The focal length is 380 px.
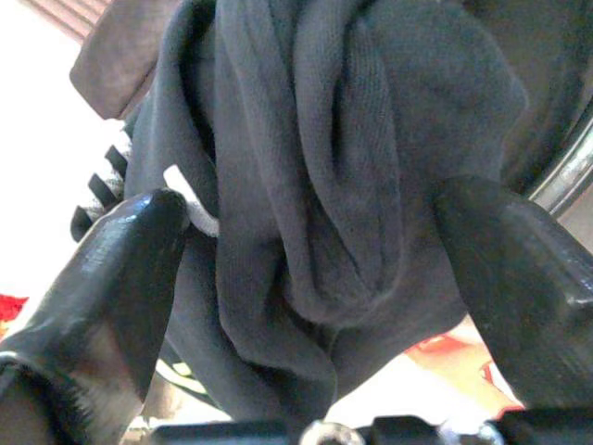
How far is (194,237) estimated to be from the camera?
0.333ft

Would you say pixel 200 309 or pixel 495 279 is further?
pixel 200 309

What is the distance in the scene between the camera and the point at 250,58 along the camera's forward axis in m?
0.078

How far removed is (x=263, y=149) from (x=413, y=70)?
3.9cm

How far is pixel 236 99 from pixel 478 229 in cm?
6.1

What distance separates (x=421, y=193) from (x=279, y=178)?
0.039 meters

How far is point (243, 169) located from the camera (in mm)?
89

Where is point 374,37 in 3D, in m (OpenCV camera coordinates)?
(0.017, -0.039, 0.081)

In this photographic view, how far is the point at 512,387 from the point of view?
74 millimetres

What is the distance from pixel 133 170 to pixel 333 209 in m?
0.076

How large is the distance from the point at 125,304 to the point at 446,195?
0.253 ft

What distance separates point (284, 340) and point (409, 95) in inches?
2.81

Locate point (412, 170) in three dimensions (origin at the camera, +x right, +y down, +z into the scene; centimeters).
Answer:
(2.9, -1.2, 9.4)

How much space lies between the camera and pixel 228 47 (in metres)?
0.080

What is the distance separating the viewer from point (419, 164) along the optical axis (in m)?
0.094

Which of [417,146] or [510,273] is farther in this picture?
[417,146]

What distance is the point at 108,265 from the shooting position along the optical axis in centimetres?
6.1

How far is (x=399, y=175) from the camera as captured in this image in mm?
92

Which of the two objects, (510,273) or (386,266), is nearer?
(510,273)

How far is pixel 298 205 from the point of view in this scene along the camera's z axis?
0.280ft

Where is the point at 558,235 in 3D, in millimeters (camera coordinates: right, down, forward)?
(46, 3, 65)
